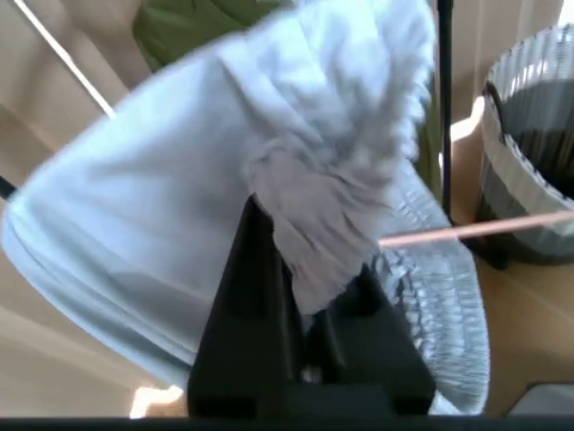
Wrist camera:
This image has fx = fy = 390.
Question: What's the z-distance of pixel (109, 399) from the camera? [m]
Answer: Roughly 1.138 meters from the viewpoint.

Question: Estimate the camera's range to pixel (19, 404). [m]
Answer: The camera is 0.896 meters from pixel (19, 404).

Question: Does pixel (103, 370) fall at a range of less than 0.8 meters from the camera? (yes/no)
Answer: No

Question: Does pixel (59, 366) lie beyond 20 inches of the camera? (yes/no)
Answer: Yes

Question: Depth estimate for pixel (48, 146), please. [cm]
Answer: 64.0 centimeters.

